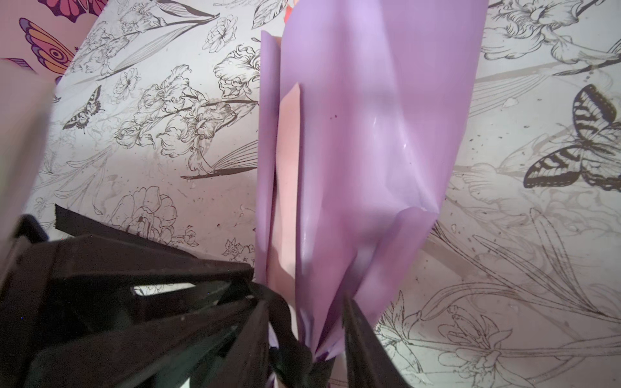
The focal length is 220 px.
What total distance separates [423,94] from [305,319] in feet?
0.443

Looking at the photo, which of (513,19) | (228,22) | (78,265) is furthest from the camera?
(228,22)

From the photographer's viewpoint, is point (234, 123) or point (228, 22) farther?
point (228, 22)

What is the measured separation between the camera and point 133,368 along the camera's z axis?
69 millimetres

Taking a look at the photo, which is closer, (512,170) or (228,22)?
(512,170)

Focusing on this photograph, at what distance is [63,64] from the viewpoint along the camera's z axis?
472 mm

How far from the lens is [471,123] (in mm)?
182

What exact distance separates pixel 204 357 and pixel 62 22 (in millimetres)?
715

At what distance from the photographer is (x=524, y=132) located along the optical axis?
16.9 cm

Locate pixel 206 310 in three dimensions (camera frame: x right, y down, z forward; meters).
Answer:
(-0.042, 0.049, 0.094)

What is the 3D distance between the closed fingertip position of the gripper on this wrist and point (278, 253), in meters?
0.036

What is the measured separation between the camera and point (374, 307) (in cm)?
12.7

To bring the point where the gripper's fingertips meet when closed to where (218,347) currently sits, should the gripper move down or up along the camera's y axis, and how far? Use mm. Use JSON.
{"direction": "down", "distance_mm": 21}

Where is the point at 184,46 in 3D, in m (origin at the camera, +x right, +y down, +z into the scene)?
(-0.184, -0.204, 0.335)

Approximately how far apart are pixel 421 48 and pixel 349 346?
14.6 centimetres

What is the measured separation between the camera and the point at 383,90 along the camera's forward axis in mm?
121

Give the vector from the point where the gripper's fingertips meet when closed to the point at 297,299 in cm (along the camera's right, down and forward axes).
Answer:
(-0.3, 0.5, 2.2)

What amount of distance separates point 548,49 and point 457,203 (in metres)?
0.147

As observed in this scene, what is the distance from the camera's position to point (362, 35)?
119 millimetres

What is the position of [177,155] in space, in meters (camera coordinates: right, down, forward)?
(-0.156, -0.038, 0.269)

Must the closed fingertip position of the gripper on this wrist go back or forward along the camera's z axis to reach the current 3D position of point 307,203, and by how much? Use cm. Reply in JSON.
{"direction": "forward", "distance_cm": 2.0}

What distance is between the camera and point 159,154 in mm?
279

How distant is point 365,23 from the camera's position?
0.387ft

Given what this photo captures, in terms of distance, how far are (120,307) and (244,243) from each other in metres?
0.113

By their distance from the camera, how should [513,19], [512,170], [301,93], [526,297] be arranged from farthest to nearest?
[513,19]
[512,170]
[526,297]
[301,93]

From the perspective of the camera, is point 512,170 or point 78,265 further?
point 512,170

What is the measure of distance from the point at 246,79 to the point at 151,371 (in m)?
0.275
